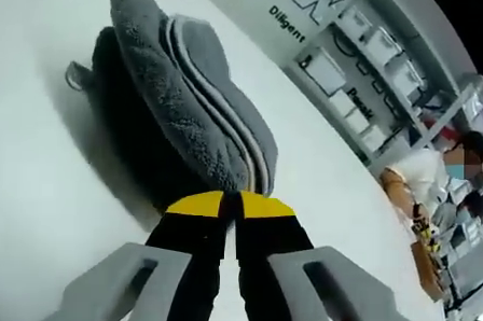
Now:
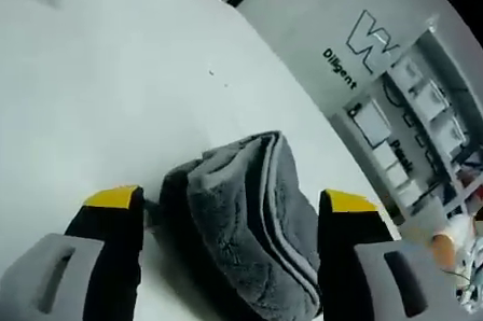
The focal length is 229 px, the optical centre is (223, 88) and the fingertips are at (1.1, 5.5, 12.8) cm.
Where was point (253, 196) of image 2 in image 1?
[163, 22]
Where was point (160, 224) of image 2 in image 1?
[92, 90]
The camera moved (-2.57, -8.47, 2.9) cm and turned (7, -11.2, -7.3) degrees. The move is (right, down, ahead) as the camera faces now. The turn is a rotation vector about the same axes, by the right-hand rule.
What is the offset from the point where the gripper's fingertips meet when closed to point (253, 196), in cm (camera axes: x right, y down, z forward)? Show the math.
Match in image 1: (163, 22)
Lens distortion: too large to triangulate
Estimated depth ~ 13.3 cm
Right of the camera ~ 1.9 cm
Down from the camera ~ 6.9 cm
Offset = (right, down, depth) - fingertips = (1.9, 6.9, 13.3) - (1.1, 5.5, 12.8) = (0.8, 1.4, 0.5) cm
Is that point where the fingertips would close? maybe
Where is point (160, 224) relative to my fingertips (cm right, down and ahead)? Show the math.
Match in image 1: (92, 90)
Lens distortion: too large to triangulate
Estimated depth ~ 15.5 cm
Right of the camera ~ -5.1 cm
Down from the camera ~ 11.0 cm
Offset = (right, down, depth) - fingertips = (-5.1, 11.0, 15.5) - (1.1, 5.5, 12.8) = (-6.2, 5.5, 2.7) cm
Is that point where the fingertips would close? no
